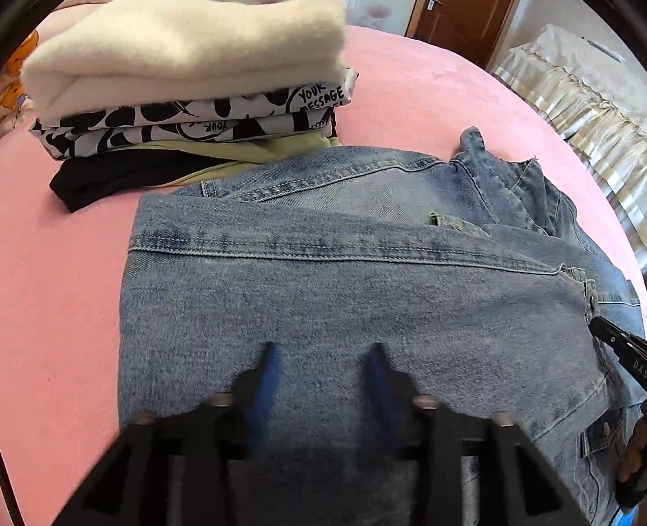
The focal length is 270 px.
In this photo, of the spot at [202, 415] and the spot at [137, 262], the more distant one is the spot at [137, 262].
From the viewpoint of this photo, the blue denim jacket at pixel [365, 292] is 13.4 centimetres away.
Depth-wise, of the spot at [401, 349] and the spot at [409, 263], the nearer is the spot at [401, 349].
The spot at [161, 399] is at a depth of 9.1 centimetres.
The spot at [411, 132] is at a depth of 26.7 centimetres.
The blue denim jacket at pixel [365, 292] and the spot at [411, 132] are 22.5 centimetres apart.
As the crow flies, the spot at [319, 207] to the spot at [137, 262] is 11.3 centimetres.
